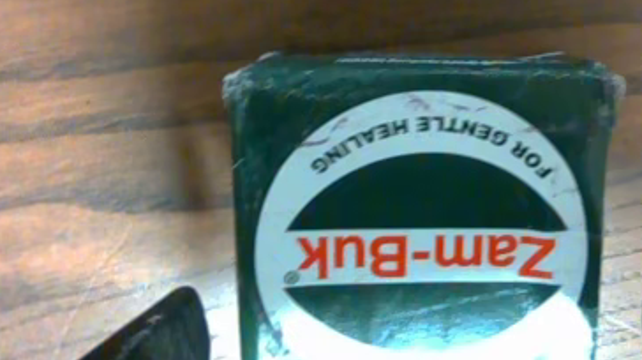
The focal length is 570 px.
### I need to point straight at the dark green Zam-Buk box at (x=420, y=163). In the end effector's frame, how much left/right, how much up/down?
Right 2 mm and up 26 mm.

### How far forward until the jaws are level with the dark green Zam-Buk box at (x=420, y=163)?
8 mm.

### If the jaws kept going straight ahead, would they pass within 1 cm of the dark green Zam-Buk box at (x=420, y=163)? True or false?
False.

